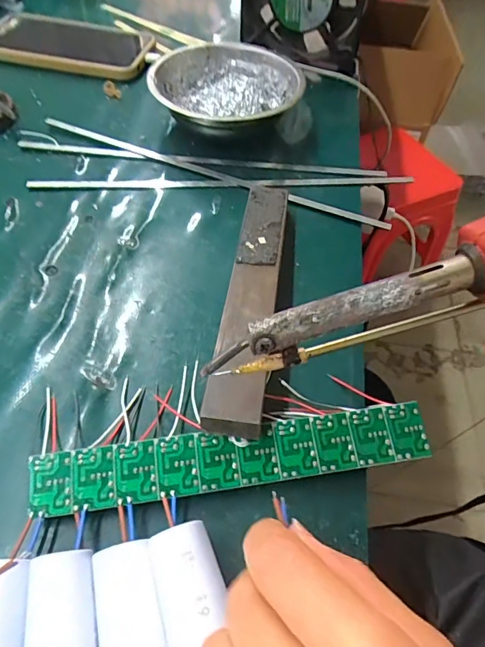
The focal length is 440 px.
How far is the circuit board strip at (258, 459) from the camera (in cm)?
21.0
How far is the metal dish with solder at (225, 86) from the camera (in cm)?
39.2
